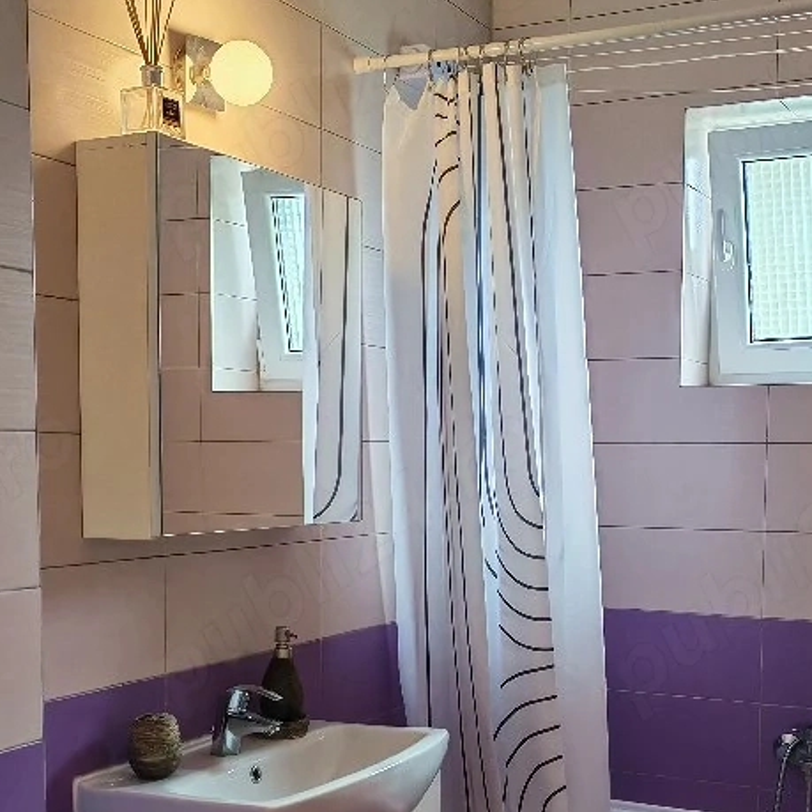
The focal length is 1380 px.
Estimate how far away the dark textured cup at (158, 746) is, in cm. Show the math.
Opposite edges: (154, 712), (154, 781)
Real span ~ 11.0 cm
Span in pixels = 781 - 712 = 69 px
Depth = focal length * real span / span in pixels = 1380 * 11.0 / 69 = 220.0 cm
